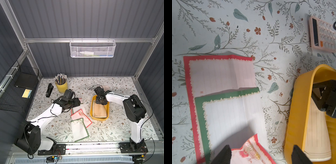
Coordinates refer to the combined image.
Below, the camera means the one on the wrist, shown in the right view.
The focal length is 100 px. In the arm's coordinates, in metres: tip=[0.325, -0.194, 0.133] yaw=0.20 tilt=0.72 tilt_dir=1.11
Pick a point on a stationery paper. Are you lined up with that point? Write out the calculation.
Stationery paper: at (231, 114)
Spot straight below the gripper: (233, 125)
Offset right in the image ≈ -0.003 m
Offset up in the image ≈ 0.019 m
Image right, in the arm's axes = (cos(yaw), sin(yaw)) = (cos(0.20), sin(0.20)) = (0.980, 0.199)
Image up, in the arm's axes = (-sin(yaw), cos(yaw)) = (-0.199, 0.980)
Move = offset right × image right + offset up × image up = -0.003 × (0.980, 0.199) + 0.019 × (-0.199, 0.980) = (-0.007, 0.018) m
Goal = tip + move = (0.325, -0.194) + (-0.007, 0.018) = (0.318, -0.176) m
Distance to move = √((-0.007)² + 0.018²) = 0.019 m
Lined up (within 0.02 m)? 0.019 < 0.02, so yes
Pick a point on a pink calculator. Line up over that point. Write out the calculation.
Pink calculator: at (322, 36)
Spot straight below the gripper: (233, 125)
Offset right in the image ≈ 0.256 m
Offset up in the image ≈ 0.221 m
Image right, in the arm's axes = (cos(yaw), sin(yaw)) = (cos(0.20), sin(0.20)) = (0.980, 0.199)
Image up, in the arm's axes = (-sin(yaw), cos(yaw)) = (-0.199, 0.980)
Move = offset right × image right + offset up × image up = 0.256 × (0.980, 0.199) + 0.221 × (-0.199, 0.980) = (0.207, 0.268) m
Goal = tip + move = (0.325, -0.194) + (0.207, 0.268) = (0.532, 0.074) m
Distance to move = √(0.207² + 0.268²) = 0.339 m
Lined up before the move (within 0.02 m)? 0.339 ≥ 0.02, so no
